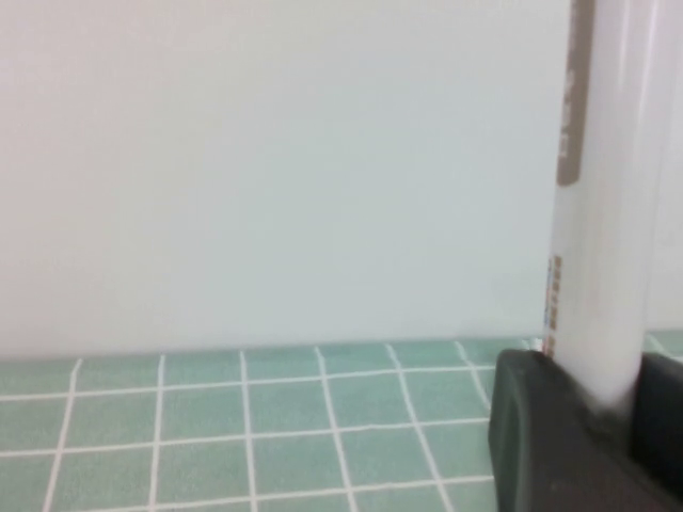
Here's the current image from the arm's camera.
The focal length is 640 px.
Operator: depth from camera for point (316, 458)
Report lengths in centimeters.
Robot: 33.8
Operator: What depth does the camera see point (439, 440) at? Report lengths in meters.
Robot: 0.355
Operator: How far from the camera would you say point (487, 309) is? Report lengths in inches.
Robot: 17.0
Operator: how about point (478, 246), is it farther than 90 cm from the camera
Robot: no
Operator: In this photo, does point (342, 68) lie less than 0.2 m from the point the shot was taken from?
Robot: no
